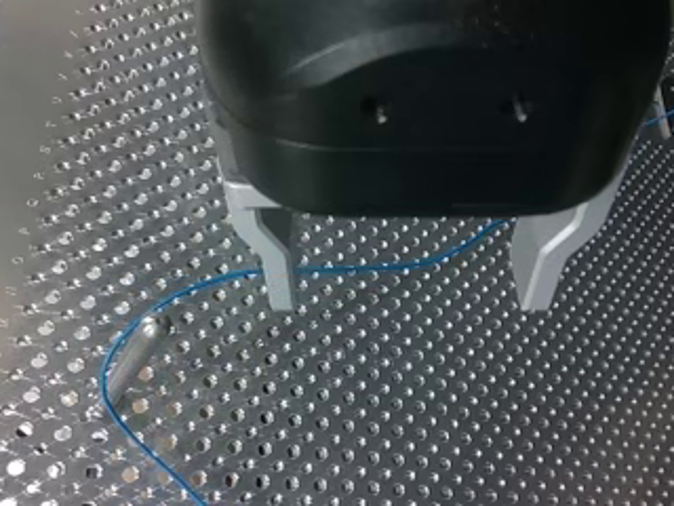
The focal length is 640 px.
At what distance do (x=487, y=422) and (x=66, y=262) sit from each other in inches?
12.86

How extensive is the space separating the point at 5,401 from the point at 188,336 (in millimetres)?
109

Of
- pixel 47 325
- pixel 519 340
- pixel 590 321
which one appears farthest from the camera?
pixel 590 321

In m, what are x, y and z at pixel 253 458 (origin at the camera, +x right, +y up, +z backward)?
(-0.053, -0.131, -0.408)

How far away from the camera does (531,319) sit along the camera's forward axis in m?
0.558

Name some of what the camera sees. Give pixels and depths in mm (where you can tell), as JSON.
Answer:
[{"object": "post", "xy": [131, 357], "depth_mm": 288}, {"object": "blue cable", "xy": [380, 266]}]

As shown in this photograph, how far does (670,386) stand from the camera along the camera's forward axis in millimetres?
605

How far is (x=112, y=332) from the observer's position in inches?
15.83

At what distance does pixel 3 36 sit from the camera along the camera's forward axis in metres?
0.449

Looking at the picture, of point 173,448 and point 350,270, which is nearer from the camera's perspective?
point 173,448

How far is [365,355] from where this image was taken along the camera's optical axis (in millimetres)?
473

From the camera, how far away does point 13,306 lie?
1.260 feet

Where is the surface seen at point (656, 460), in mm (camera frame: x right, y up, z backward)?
(285, -186, -560)

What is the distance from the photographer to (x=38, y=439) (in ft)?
1.188

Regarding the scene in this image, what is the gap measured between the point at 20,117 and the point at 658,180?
65.0 centimetres

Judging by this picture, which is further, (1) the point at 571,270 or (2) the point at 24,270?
(1) the point at 571,270

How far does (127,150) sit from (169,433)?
19.6cm

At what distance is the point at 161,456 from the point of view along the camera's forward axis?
38.6 cm
